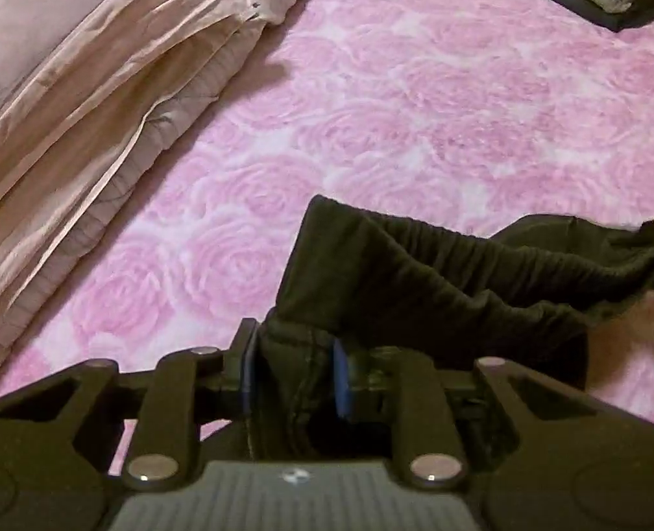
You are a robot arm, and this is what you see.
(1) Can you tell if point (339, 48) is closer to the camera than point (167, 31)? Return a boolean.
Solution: False
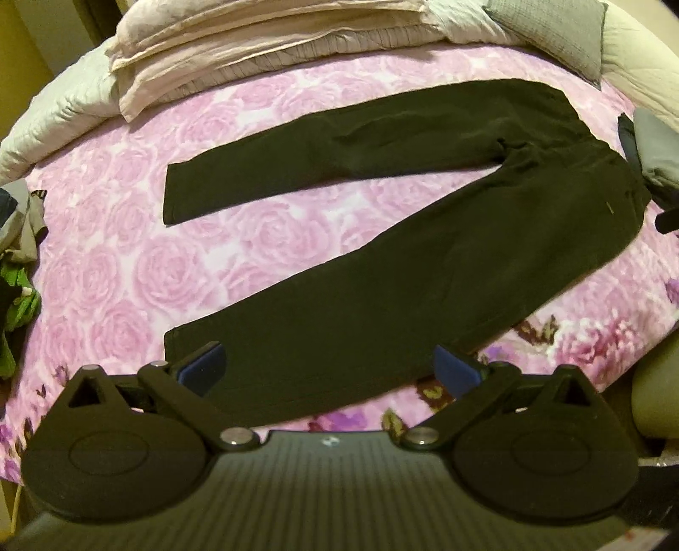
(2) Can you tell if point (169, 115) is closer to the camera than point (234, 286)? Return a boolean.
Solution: False
